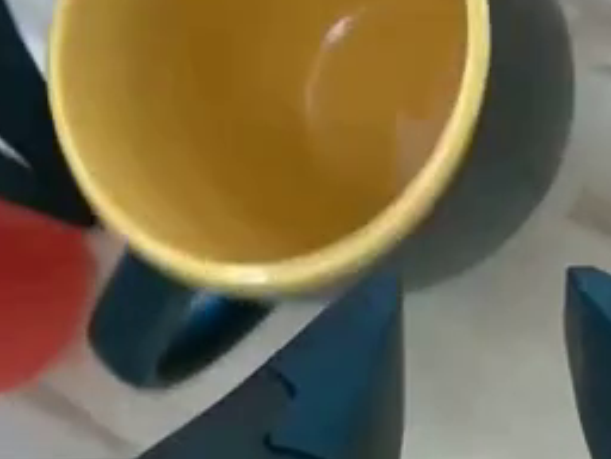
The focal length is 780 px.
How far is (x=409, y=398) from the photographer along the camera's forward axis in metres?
0.243

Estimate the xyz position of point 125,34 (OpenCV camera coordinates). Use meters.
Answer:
(-0.037, -0.041, 0.166)

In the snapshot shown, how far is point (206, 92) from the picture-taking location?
184 millimetres

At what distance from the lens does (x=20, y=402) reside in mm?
304

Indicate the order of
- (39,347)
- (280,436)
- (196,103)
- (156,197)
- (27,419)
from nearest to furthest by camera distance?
(280,436) < (156,197) < (196,103) < (39,347) < (27,419)

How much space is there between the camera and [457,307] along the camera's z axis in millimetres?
236

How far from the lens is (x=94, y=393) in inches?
11.44

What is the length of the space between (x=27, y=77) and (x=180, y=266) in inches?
2.53

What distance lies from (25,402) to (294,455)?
0.266 meters

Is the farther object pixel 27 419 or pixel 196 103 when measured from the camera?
pixel 27 419

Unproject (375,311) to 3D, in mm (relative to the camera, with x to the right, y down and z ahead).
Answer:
(8, 9, 87)

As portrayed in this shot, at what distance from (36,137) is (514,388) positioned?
147 millimetres

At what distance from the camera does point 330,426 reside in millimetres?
63

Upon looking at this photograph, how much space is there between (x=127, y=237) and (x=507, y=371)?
0.130 m

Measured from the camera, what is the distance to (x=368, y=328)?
0.270 ft

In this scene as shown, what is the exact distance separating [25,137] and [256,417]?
133mm

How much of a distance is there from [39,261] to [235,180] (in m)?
0.105

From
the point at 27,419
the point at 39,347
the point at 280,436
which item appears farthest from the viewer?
the point at 27,419

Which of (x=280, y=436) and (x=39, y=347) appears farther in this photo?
(x=39, y=347)

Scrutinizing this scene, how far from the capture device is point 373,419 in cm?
6.9

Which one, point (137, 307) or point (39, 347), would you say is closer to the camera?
point (137, 307)

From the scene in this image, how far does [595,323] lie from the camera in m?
0.090

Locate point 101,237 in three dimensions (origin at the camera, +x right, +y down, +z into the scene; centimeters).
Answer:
(-7.0, 0.2, 28.7)
